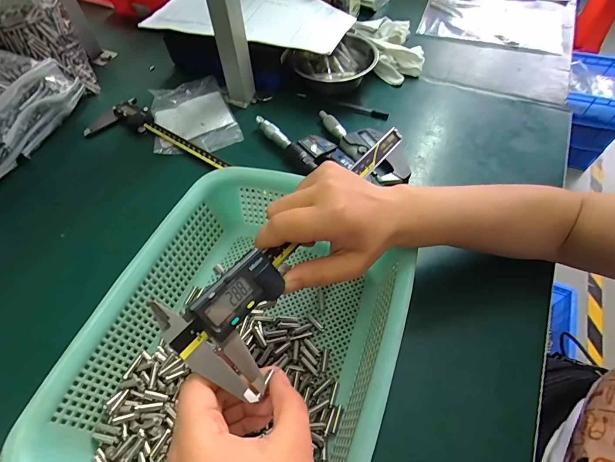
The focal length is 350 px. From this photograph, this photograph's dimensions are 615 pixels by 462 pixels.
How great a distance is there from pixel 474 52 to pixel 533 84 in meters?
0.13

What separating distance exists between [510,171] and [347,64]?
0.28 meters

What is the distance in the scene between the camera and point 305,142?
0.45m

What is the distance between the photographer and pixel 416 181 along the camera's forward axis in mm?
429

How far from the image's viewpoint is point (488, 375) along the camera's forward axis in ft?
0.98

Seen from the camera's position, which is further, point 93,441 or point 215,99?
point 215,99

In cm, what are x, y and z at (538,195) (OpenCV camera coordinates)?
(20.7, -3.1, 31.0)

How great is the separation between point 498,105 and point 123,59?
0.64 m

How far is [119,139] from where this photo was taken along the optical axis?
0.50 meters

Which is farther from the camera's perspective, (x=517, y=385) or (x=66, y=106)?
(x=66, y=106)

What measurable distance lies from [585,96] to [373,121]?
4.514 ft

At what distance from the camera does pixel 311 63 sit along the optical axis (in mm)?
527

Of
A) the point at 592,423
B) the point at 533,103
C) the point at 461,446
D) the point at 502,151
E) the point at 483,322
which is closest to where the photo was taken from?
the point at 592,423

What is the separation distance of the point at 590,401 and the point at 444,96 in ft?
1.45

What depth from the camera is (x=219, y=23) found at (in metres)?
0.44

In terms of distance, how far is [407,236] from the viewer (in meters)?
0.27

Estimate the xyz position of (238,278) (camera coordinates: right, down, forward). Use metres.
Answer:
(-0.043, 0.029, 0.215)

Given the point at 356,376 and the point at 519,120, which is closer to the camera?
the point at 356,376

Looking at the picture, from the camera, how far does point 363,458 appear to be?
215 mm

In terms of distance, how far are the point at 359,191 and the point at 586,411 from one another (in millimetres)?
238

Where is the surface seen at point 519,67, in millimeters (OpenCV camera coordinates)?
(345, -265, 562)

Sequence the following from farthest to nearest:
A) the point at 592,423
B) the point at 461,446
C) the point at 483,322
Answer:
the point at 483,322 → the point at 461,446 → the point at 592,423

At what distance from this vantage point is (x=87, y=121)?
52.1 centimetres
